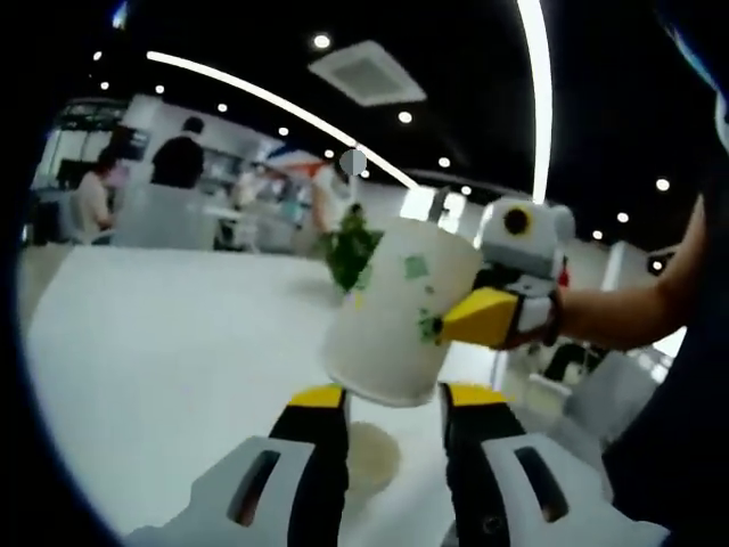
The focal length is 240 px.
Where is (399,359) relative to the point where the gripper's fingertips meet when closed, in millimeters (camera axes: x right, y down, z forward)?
(7, -16, -23)

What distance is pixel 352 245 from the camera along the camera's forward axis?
0.76m

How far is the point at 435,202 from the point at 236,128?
454.5 centimetres

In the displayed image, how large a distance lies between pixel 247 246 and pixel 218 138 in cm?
323.1

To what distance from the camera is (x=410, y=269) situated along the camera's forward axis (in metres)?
0.10

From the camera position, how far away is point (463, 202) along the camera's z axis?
18.106 feet

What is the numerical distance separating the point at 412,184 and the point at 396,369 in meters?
6.49

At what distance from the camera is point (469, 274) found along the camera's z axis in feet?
0.36

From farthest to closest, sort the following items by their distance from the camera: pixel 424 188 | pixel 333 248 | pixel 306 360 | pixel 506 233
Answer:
pixel 424 188, pixel 333 248, pixel 306 360, pixel 506 233

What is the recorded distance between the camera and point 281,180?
459.8cm

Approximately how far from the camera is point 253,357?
38.6 cm

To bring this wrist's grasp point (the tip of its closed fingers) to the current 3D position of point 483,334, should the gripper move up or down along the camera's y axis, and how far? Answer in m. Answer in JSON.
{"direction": "up", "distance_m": 0.025}

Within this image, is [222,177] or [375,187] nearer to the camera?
[222,177]

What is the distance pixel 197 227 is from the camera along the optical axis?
2.01 metres

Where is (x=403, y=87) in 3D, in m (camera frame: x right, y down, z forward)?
(0.139, -1.870, 1.800)

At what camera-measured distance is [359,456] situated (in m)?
0.16

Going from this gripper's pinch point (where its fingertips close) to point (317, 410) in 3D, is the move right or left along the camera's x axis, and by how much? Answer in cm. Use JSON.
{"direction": "left", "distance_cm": 2.6}

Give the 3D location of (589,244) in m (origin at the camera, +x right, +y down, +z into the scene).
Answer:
(4.395, -0.791, 3.948)

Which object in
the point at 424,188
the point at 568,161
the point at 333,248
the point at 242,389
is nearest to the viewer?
the point at 242,389

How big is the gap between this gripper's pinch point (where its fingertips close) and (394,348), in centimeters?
3.2

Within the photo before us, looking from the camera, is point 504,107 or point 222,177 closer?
point 504,107

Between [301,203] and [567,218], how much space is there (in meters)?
5.31

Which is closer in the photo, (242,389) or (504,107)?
(242,389)

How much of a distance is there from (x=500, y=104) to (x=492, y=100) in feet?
0.33

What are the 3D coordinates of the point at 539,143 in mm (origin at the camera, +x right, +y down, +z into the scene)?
(1576, -1443, 1888)

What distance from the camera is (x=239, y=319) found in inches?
19.22

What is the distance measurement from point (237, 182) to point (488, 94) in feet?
15.41
